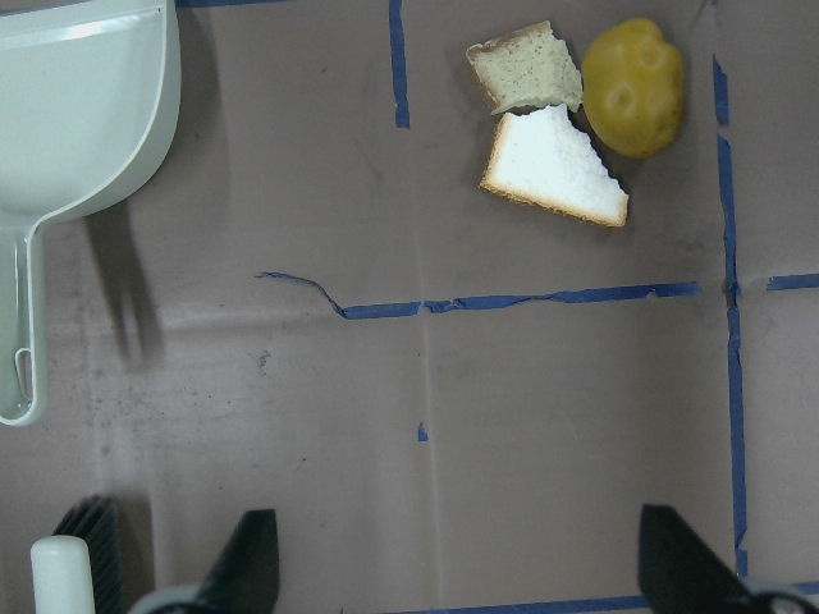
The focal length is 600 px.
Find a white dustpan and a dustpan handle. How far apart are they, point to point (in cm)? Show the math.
White dustpan: at (90, 69), depth: about 43.6 cm
Dustpan handle: at (21, 243), depth: about 38.0 cm
Difference across the image: about 13.5 cm
Depth difference = 43.6 - 38.0 = 5.6 cm
Straight-line distance = sqrt(difference across the image^2 + depth difference^2) = sqrt(13.5^2 + 5.6^2) = 14.6 cm
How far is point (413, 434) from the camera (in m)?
0.452
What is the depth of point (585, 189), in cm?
42.9
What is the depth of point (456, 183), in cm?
44.2
